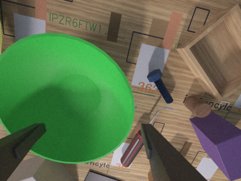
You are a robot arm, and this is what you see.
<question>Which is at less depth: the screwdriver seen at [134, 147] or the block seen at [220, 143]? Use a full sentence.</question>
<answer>Of the screwdriver seen at [134, 147] and the block seen at [220, 143], the one in front from the camera's view is the block.</answer>
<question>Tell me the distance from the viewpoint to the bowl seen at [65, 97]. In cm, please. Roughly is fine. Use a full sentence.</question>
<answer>The depth at the bowl seen at [65, 97] is 19 cm.</answer>
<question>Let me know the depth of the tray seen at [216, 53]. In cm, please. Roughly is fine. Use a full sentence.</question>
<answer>The photo places the tray seen at [216, 53] at a depth of 16 cm.</answer>
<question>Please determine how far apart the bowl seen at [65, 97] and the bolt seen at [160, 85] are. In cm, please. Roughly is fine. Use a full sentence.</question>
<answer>Measured point to point, the bowl seen at [65, 97] and the bolt seen at [160, 85] are 15 cm apart.</answer>
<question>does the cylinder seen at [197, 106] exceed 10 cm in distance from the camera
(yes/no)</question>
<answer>Yes</answer>
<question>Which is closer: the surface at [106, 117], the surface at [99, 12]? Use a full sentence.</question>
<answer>Looking at the surface at [106, 117] and the surface at [99, 12], what sits nearer the lens is the surface at [99, 12].</answer>
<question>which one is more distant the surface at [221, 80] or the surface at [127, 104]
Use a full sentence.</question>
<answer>Looking at the surface at [221, 80] and the surface at [127, 104], the one further back is the surface at [221, 80].</answer>
